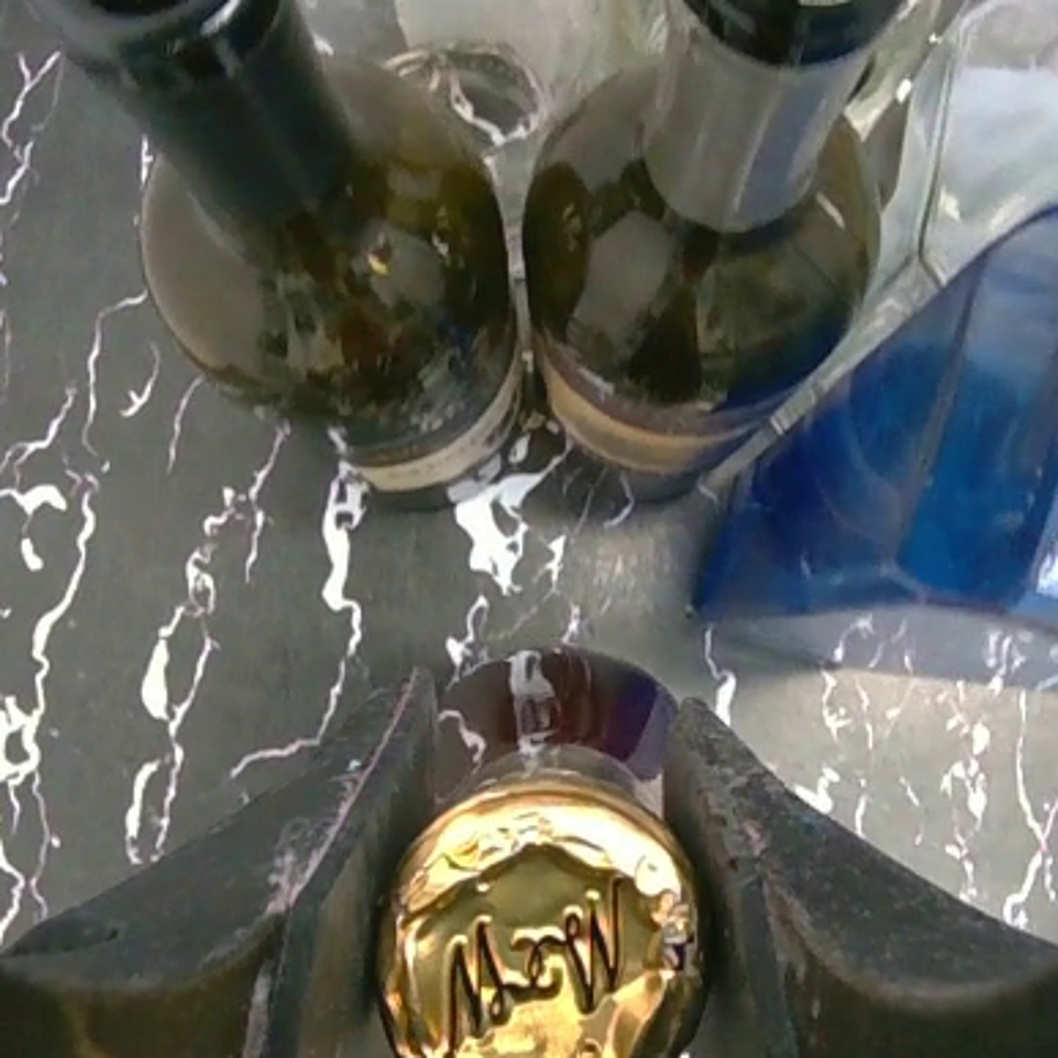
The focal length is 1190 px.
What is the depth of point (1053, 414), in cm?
14.7
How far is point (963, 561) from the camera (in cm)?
15.9
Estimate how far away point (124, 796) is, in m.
0.41
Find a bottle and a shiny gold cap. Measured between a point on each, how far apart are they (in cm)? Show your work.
Bottle: at (318, 211), depth ≈ 19.3 cm
Shiny gold cap: at (542, 917), depth ≈ 10.0 cm
Offset in the image plane ≈ 9.5 cm
Depth offset = 19.3 - 10.0 = 9.3 cm
Straight-line distance = sqrt(offset in the image plane^2 + depth offset^2) = sqrt(9.5^2 + 9.3^2) = 13.3 cm
